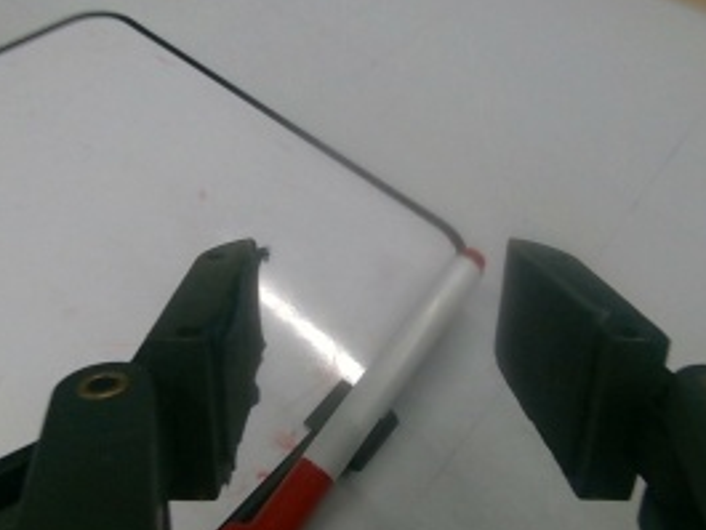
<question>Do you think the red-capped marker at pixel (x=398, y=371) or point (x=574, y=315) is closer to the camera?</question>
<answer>Point (x=574, y=315).</answer>
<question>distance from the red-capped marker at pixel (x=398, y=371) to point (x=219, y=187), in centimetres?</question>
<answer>8.8 cm.</answer>
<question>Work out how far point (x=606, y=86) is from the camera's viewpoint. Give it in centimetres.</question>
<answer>25.6 cm.</answer>
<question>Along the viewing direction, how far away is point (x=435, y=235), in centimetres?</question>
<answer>19.5 cm.</answer>
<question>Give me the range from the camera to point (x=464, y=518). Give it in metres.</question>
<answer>0.145 m.</answer>
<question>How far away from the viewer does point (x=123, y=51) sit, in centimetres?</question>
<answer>23.7 cm.</answer>
